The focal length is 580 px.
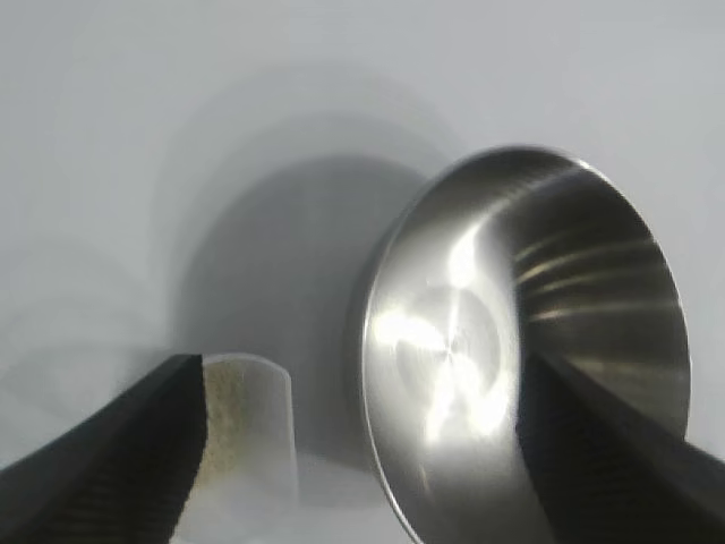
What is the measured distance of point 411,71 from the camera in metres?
0.397

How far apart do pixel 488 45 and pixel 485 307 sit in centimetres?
19.3

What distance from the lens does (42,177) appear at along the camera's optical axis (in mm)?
290

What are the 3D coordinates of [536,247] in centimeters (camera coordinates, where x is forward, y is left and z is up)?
(35.7, -10.1, 0.6)

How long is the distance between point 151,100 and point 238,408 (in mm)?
174

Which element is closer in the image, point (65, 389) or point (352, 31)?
point (65, 389)

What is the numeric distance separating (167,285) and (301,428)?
11.2cm

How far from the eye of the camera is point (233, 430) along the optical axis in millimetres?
321

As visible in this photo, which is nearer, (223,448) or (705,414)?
(223,448)

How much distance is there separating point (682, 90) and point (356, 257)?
340mm

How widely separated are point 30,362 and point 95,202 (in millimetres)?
83

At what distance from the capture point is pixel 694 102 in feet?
1.669

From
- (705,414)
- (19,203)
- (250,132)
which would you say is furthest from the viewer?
(705,414)

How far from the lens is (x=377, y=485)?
35.5 centimetres

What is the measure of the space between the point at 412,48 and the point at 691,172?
267 mm

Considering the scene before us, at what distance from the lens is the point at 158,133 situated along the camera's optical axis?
1.043 ft

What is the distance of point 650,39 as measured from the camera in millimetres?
497

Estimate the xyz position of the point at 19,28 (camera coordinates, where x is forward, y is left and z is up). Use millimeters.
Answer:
(290, 172, 112)

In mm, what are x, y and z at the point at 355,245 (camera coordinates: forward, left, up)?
(364, 9, 7)

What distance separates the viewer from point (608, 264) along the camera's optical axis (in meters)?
0.331

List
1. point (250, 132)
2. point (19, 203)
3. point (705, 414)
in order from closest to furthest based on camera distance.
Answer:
point (19, 203), point (250, 132), point (705, 414)

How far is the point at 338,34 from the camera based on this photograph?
0.374 metres
